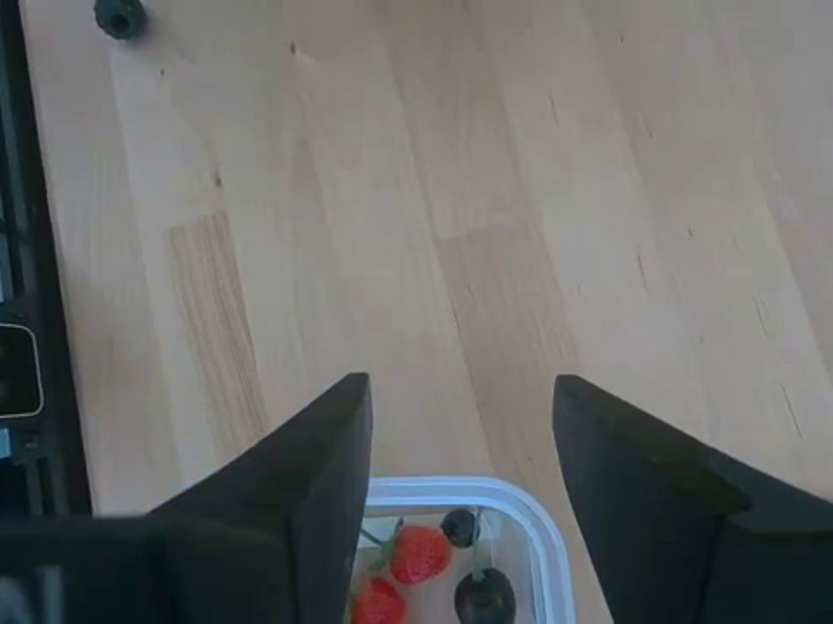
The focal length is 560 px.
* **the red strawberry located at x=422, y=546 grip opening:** 0.024 m
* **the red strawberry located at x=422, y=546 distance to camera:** 0.229 m
